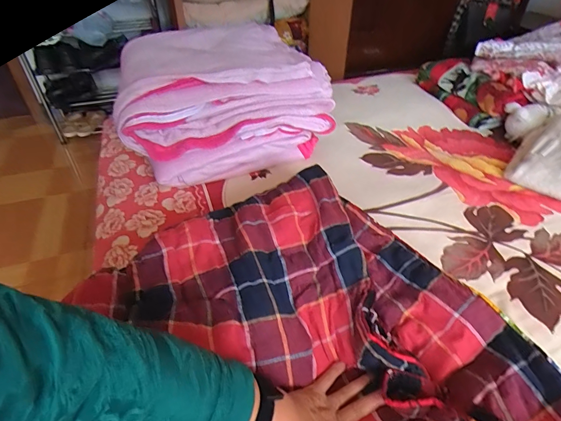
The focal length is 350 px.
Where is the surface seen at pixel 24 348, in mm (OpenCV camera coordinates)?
(-154, 83, 214)

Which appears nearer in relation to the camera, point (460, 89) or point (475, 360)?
point (475, 360)

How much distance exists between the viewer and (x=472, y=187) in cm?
78.1

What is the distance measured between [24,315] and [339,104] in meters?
1.021

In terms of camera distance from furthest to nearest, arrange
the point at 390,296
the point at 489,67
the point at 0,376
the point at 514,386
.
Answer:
1. the point at 489,67
2. the point at 390,296
3. the point at 514,386
4. the point at 0,376

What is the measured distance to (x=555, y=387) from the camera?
411 millimetres

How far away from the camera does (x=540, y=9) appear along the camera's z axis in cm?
183.0

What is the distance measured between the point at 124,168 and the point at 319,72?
0.481 metres

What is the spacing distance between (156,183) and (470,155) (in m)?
0.757

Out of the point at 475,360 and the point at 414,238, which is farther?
the point at 414,238

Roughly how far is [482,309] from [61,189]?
4.863 feet

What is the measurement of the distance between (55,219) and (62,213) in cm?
5.2

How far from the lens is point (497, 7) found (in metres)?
1.596

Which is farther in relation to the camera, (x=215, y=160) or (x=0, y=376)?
(x=215, y=160)

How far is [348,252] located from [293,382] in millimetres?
196

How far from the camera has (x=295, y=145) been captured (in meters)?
0.808

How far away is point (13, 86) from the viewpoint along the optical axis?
170.1cm

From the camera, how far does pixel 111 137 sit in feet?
3.055

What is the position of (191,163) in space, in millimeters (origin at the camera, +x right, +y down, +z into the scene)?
(-186, -99, 740)

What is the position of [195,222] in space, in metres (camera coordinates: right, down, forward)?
(-0.139, 0.019, 0.578)

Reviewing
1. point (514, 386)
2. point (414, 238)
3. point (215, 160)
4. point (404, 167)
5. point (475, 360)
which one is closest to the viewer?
point (514, 386)

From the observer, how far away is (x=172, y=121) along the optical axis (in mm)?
680

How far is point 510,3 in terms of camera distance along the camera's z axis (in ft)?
5.190
